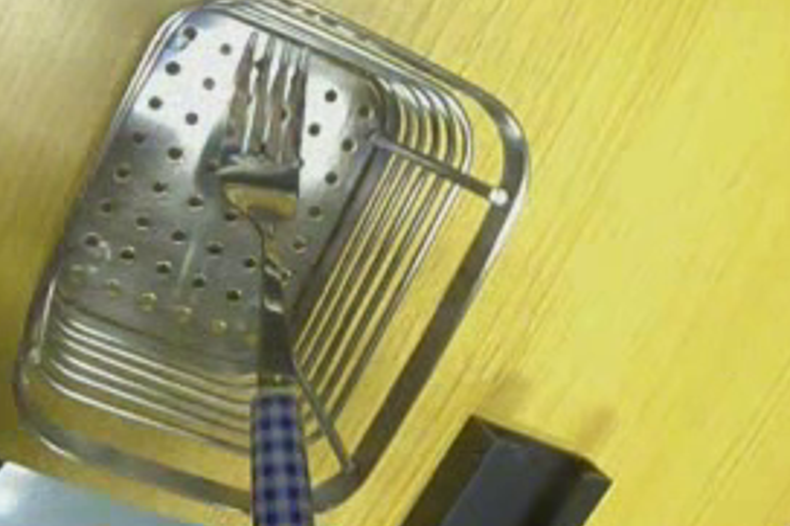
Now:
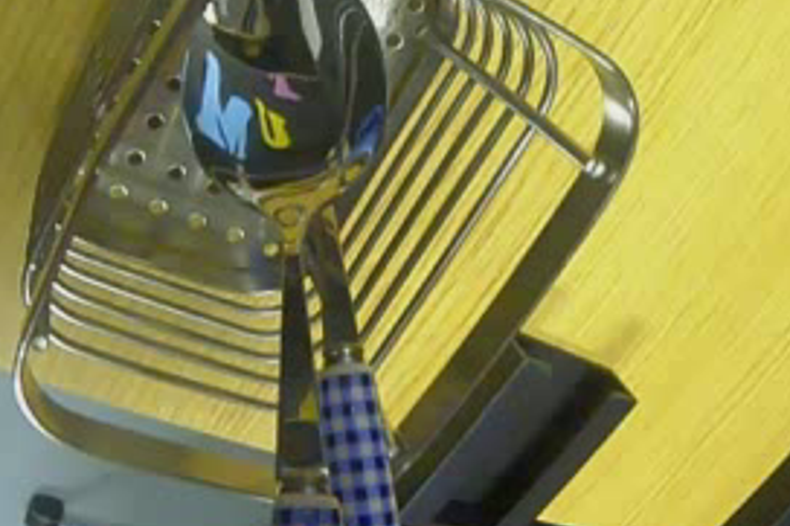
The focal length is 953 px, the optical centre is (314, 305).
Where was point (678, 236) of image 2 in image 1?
[633, 325]
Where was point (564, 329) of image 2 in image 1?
[534, 418]
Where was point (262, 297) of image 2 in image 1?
[240, 379]
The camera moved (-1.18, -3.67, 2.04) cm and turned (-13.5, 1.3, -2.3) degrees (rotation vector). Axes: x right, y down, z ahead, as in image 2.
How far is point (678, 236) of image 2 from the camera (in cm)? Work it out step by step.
In image 1: (633, 325)
Lens distortion: too large to triangulate
Depth ≈ 27.6 cm
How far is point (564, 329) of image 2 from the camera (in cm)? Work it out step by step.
In image 1: (534, 418)
Lens distortion: too large to triangulate
Depth ≈ 28.8 cm
